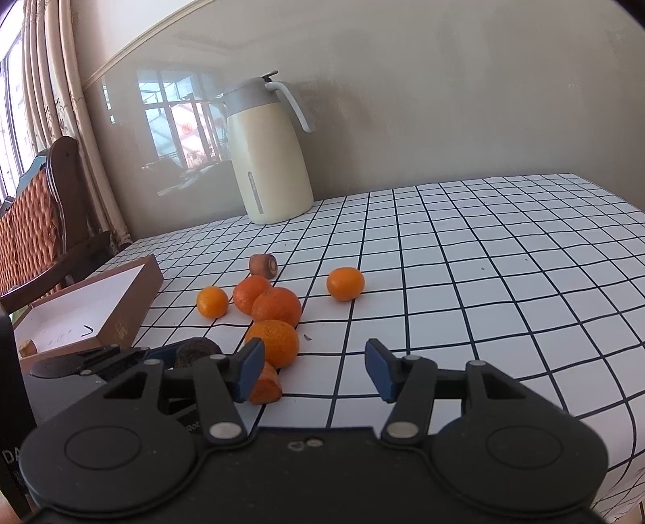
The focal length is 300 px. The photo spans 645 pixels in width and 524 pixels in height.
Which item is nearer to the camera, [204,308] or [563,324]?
[563,324]

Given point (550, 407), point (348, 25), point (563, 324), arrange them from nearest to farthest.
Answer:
point (550, 407)
point (563, 324)
point (348, 25)

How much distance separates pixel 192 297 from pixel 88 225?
2.164 ft

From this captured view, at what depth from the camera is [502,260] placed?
0.26 metres

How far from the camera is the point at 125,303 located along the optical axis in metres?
0.30

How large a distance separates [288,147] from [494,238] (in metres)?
0.37

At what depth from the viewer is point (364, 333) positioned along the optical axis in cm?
22.8

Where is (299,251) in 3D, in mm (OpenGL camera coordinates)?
(-21, 29, -401)

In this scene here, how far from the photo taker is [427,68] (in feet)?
1.49

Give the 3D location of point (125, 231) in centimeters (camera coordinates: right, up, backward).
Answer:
(-57.9, 13.0, -78.2)

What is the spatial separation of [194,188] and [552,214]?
744mm

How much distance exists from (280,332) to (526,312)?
188 mm

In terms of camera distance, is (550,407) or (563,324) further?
(563,324)

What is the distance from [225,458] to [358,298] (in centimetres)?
23.1

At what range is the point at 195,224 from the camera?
0.74 m

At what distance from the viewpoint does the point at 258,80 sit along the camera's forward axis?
17.17 inches

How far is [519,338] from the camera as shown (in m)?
0.17

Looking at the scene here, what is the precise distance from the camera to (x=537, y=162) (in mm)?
478

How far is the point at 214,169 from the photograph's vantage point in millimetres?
655

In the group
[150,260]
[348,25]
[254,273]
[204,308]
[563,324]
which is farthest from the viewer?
[348,25]

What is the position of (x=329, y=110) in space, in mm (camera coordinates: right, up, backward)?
(28, 328, -541)

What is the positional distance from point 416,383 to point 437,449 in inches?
1.11

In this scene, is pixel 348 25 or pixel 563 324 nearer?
pixel 563 324
